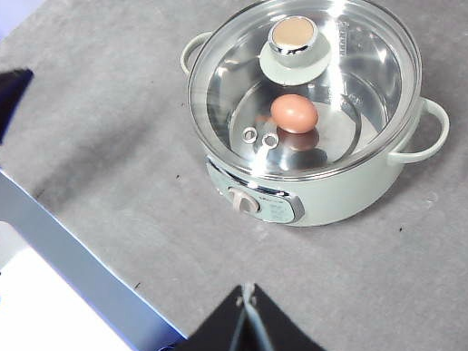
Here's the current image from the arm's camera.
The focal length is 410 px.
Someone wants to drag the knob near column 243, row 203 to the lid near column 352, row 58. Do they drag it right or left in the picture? right
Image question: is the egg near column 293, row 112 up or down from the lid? down
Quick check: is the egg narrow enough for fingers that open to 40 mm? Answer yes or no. No
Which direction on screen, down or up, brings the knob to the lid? up
